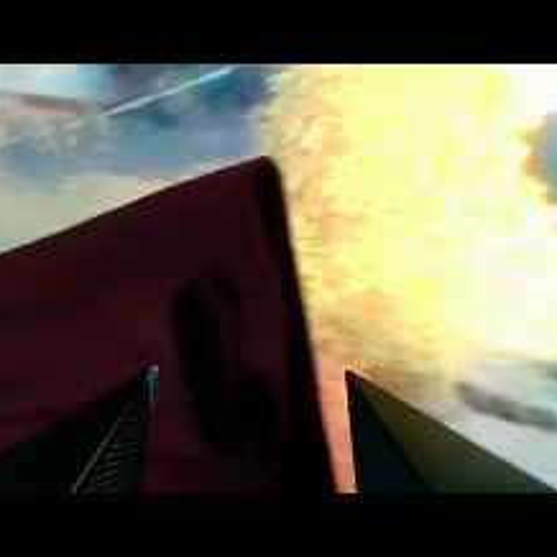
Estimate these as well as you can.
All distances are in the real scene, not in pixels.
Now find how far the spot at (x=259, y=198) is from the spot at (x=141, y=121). From the spot at (x=141, y=121) to the spot at (x=259, y=198) it is 0.064 meters.
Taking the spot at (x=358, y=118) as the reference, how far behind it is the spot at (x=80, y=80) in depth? The depth offset of the spot at (x=80, y=80) relative to the spot at (x=358, y=118) is 0.055 meters.
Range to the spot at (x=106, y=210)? Relative to the camera, the spot at (x=106, y=210) sits at a depth of 0.260 meters.
